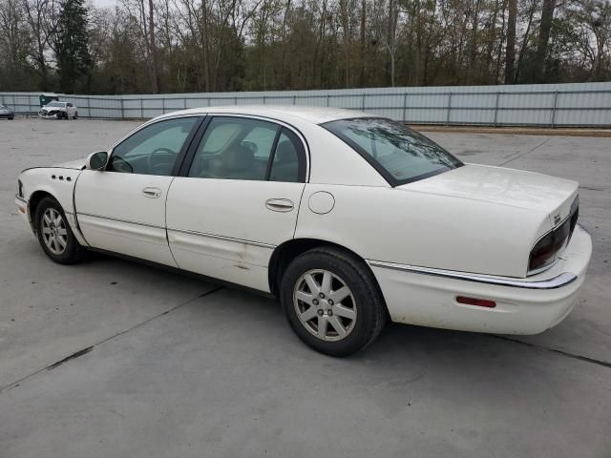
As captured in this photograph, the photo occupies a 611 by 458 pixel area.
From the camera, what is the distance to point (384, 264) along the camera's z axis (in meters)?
2.75

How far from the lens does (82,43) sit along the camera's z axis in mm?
55531

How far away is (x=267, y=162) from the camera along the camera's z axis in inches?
129

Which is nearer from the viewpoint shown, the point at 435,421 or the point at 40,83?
the point at 435,421

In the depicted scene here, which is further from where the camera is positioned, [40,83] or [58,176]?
[40,83]

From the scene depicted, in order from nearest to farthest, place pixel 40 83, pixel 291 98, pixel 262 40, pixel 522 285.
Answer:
pixel 522 285 → pixel 291 98 → pixel 262 40 → pixel 40 83

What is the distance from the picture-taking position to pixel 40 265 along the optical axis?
15.5ft

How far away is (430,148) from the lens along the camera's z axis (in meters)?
3.75

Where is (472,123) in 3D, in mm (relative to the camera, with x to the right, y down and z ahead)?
(7812, -4947, 23500)

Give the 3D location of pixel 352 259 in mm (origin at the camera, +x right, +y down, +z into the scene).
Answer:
(272, 173, 2883)

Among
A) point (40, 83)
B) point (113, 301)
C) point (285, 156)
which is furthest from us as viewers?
point (40, 83)

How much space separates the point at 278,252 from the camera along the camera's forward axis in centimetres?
315

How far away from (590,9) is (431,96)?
1546cm

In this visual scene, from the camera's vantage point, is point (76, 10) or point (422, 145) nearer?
point (422, 145)

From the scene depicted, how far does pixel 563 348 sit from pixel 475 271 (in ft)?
3.90

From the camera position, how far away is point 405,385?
281cm

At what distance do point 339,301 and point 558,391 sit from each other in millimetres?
1291

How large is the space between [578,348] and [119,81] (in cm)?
6165

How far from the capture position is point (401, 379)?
9.43 feet

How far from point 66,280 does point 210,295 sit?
1346 mm

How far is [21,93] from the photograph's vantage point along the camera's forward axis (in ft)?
129

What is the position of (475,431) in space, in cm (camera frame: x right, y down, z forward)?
(82, 98, 242)

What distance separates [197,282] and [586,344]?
2966 millimetres
